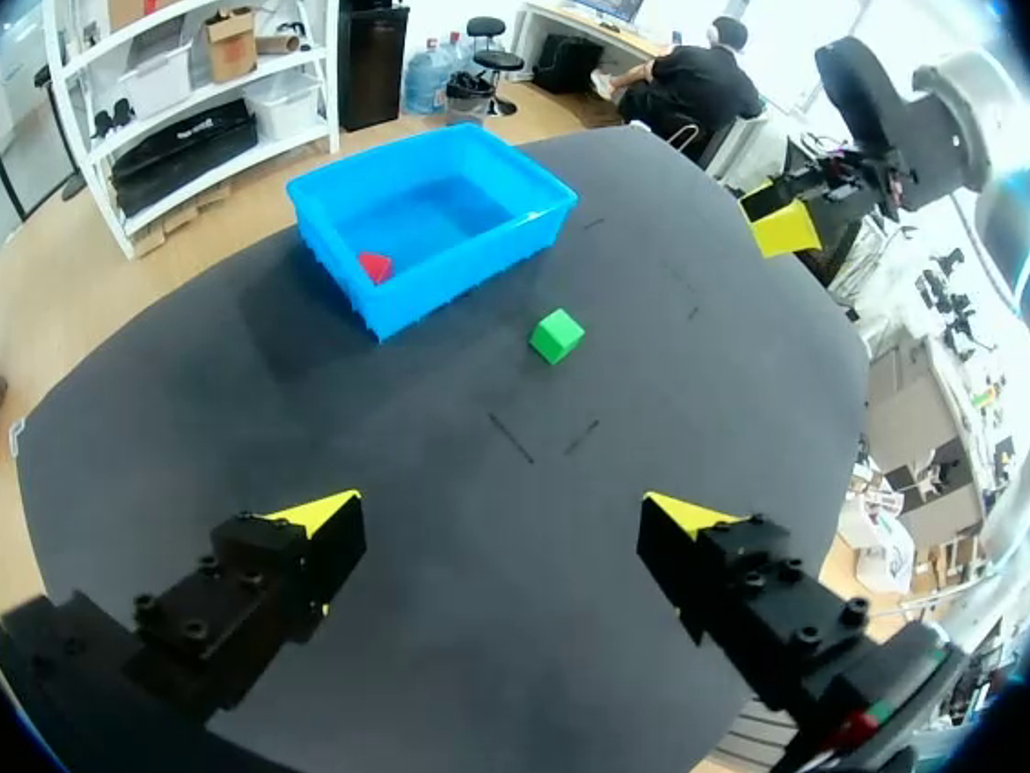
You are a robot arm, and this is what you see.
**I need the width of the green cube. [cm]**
My estimate is 4.1 centimeters.

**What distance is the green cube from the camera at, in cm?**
Roughly 30.6 centimeters.

